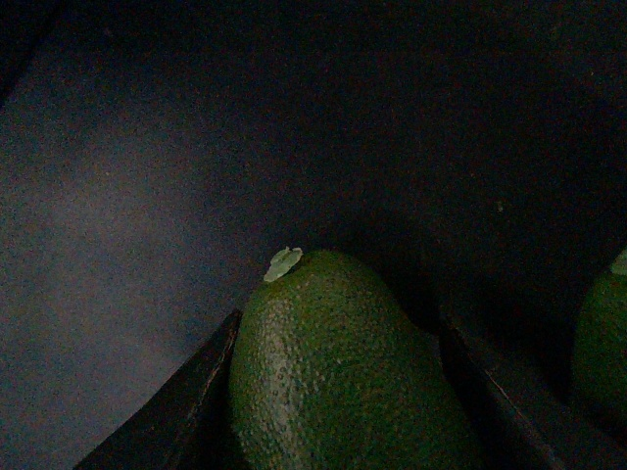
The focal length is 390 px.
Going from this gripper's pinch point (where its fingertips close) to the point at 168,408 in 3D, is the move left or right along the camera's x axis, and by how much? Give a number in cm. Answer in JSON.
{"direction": "left", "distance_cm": 3.3}

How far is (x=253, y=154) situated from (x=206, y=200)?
0.017 metres

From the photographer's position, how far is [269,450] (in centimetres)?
6.3

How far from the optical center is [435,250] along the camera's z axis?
4.09 inches

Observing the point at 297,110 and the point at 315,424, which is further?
the point at 297,110

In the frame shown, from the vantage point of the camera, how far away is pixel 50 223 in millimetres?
103

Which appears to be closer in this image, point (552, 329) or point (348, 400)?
point (348, 400)

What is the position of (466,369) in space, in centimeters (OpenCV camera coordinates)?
(3.3, 2.8, 8.4)

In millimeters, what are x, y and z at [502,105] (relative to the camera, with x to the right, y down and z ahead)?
(49, -35, 102)

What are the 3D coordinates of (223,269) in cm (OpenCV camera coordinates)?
(-2.4, 0.8, 10.3)

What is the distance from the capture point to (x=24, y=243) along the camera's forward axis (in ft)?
0.338

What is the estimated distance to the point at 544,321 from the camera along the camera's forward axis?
10.4 centimetres

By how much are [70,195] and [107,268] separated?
0.022 metres

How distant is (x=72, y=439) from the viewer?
0.105 meters

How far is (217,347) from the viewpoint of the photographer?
0.083 metres

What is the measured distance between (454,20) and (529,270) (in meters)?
0.069

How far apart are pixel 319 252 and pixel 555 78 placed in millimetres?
78

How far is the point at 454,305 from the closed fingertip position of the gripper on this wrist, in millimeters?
30

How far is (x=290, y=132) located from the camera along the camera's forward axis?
0.335ft

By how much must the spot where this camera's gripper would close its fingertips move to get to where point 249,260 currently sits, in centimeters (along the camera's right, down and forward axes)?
(-2.5, -1.7, 0.3)

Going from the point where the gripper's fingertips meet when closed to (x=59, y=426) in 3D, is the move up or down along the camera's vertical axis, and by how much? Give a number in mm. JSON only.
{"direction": "down", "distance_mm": 28}

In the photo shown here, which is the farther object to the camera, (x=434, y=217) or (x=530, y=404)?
(x=434, y=217)

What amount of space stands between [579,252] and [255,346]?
8.8 centimetres

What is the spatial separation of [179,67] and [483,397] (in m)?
0.107

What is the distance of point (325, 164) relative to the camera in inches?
4.02
